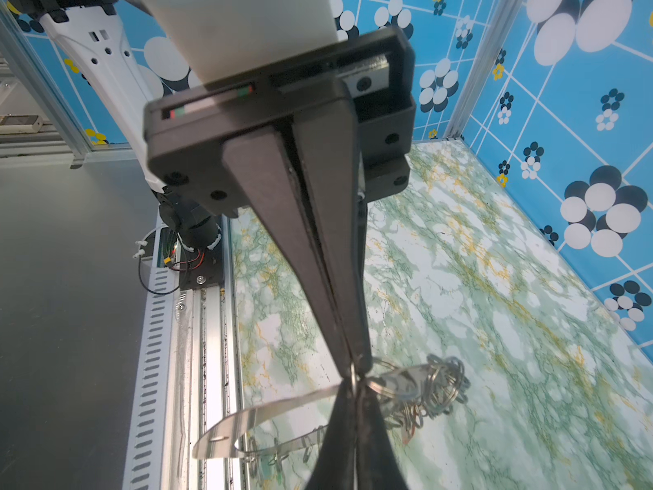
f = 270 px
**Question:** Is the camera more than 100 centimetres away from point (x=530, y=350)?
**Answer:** No.

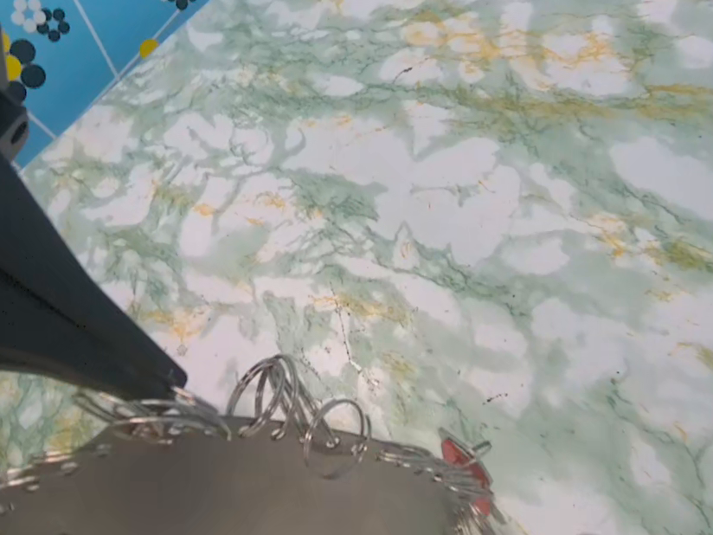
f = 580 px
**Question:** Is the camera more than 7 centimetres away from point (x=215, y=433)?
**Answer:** Yes.

